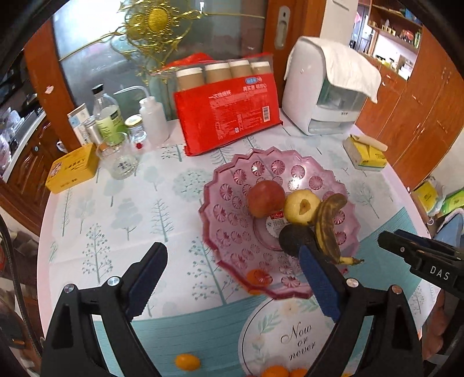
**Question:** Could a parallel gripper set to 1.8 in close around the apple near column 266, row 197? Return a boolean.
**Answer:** False

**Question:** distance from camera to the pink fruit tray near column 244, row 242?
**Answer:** Close to 11.3 in.

